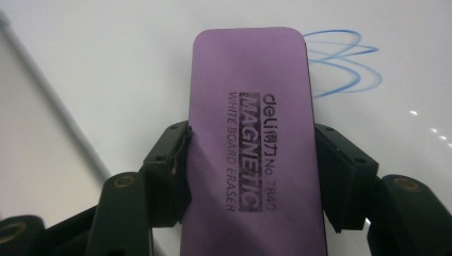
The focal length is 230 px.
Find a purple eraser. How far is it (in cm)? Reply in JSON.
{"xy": [255, 214], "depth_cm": 7.5}
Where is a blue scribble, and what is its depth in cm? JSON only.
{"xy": [335, 59], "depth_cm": 13.6}
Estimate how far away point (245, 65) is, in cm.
8.8
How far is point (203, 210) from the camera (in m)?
0.077
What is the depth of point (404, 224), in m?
0.050
